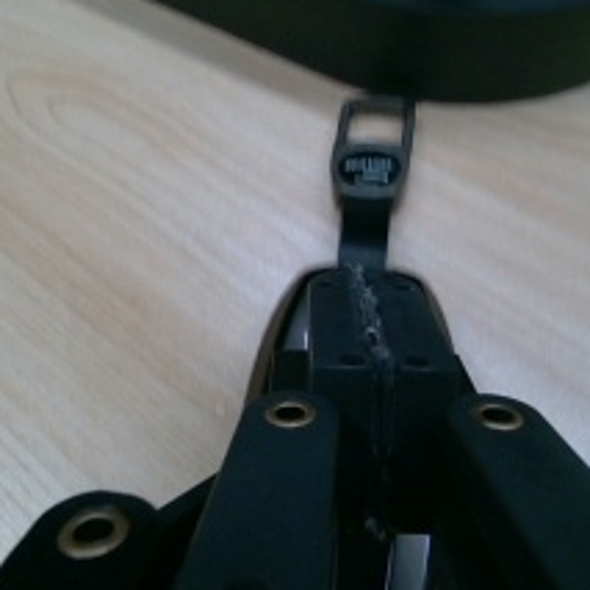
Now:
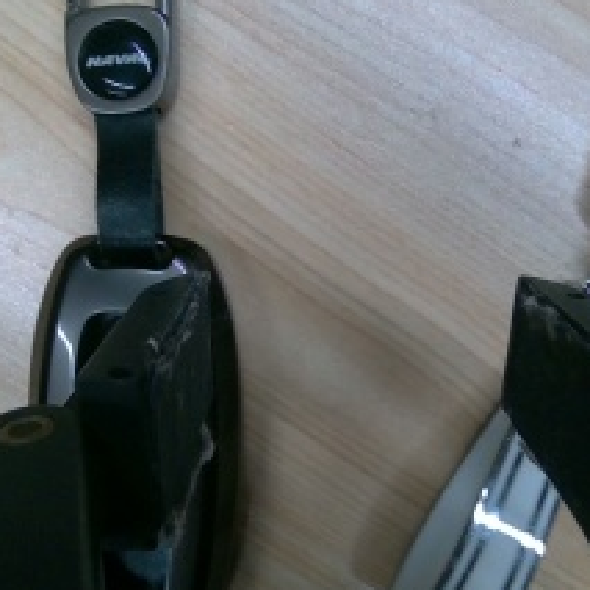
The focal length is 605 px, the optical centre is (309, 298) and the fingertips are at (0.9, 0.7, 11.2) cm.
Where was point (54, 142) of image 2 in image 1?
[301, 229]
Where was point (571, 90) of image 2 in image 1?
out of view
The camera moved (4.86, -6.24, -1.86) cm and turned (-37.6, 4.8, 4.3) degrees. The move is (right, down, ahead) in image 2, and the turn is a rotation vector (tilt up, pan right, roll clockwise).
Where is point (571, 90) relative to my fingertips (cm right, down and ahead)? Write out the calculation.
Match in image 1: out of view, so can't triangulate
Depth by eye ≈ 12.8 cm
Right of the camera = (x − centre x) × depth / focal length = (571 − 309) × 12.8 / 605 = 5.5 cm
Down from the camera = (y − centre y) × depth / focal length = (90 − 298) × 12.8 / 605 = -4.4 cm
From the fingertips = (right, down, depth) − fingertips = (5.5, -4.4, 12.8) − (0.9, 0.7, 11.2) = (4.6, -5.1, 1.6) cm
Between the fingers? no
